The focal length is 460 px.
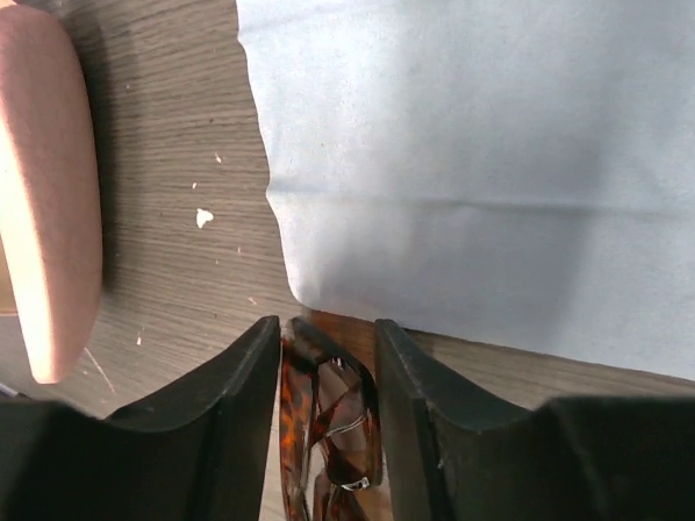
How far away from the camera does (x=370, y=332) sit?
154 mm

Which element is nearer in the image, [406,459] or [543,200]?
[406,459]

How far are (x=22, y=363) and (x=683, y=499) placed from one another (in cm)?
45.2

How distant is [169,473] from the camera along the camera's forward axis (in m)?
0.05

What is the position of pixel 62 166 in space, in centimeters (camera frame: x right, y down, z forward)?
(-10.4, -3.4, 16.2)

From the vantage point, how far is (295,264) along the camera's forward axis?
15.9cm

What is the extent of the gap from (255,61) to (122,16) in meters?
0.06

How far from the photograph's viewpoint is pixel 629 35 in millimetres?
90

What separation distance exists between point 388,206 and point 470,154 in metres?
0.03

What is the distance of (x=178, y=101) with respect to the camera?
0.16 meters

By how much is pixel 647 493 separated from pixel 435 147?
9.8cm

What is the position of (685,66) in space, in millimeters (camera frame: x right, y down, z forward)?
(63, -36, 88)

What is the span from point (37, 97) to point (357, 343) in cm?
13.2

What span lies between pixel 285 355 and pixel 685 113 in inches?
4.84

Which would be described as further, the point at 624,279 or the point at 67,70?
the point at 67,70

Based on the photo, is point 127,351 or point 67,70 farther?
point 127,351

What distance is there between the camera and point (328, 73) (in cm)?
12.5

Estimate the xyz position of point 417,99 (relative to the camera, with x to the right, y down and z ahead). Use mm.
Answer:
(17, -40, 115)

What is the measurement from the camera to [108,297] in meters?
0.24

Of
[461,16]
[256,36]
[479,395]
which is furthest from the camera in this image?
[256,36]

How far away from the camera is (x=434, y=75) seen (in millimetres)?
111

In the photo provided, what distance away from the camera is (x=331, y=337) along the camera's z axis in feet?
0.54

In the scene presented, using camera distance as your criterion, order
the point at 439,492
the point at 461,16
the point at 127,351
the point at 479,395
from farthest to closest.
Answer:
1. the point at 127,351
2. the point at 461,16
3. the point at 479,395
4. the point at 439,492
